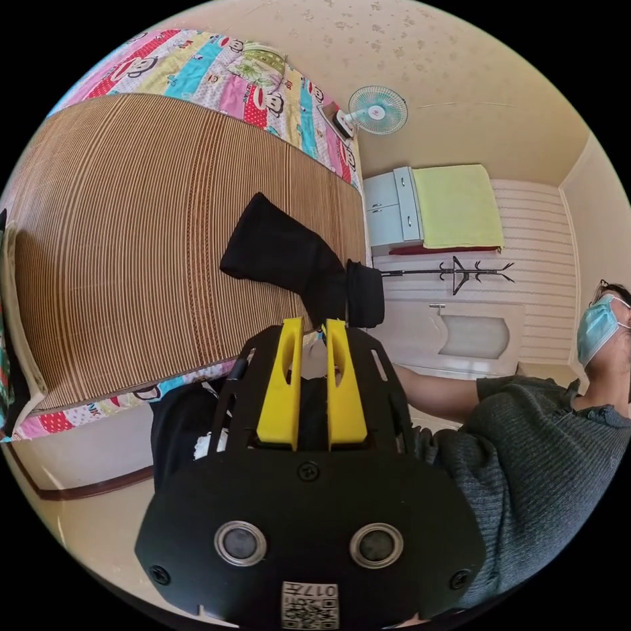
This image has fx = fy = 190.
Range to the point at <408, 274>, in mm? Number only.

1853

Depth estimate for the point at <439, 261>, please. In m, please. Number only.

1.585

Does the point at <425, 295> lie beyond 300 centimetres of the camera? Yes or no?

no

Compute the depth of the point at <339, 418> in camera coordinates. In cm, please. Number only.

6.5

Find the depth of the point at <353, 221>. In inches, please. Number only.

32.6

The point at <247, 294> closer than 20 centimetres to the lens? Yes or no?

no

